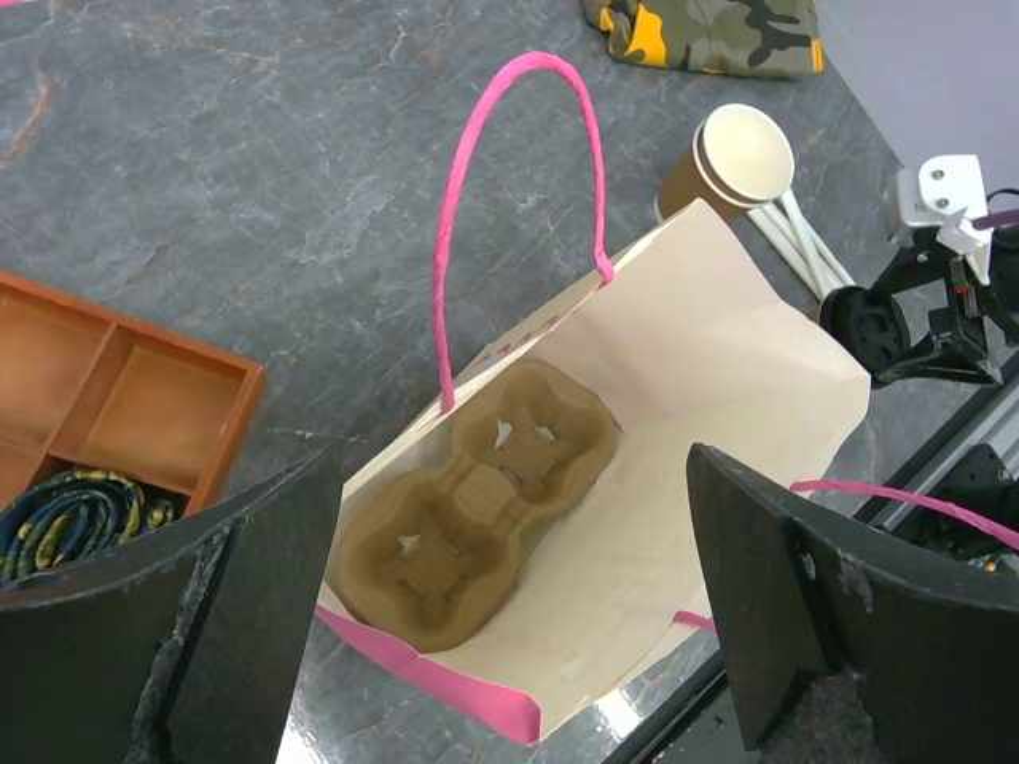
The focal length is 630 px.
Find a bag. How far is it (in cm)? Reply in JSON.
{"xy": [688, 346], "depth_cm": 32.8}
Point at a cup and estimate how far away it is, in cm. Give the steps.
Pixel: (737, 166)
Opposite edges: (697, 129), (739, 213)
Apparent span = √((739 - 697)² + (213 - 129)²) = 94 px
Actual span ≈ 7.6 cm
Depth = focal length · actual span / apparent span = 630 · 7.6 / 94 = 50.9 cm
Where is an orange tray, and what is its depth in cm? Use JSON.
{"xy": [107, 390], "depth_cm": 40.1}
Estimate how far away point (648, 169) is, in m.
0.608
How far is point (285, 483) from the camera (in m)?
0.117
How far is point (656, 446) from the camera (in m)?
0.399
